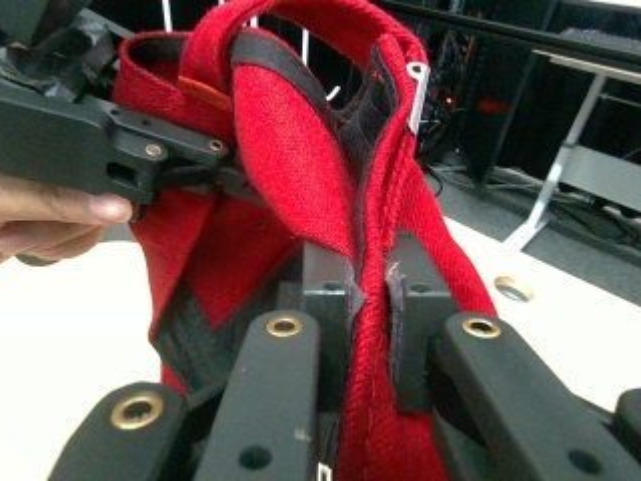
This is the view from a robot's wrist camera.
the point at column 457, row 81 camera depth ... 2033 mm
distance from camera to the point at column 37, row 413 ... 339 mm
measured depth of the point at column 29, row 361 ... 377 mm
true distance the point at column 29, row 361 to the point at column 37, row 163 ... 326 mm
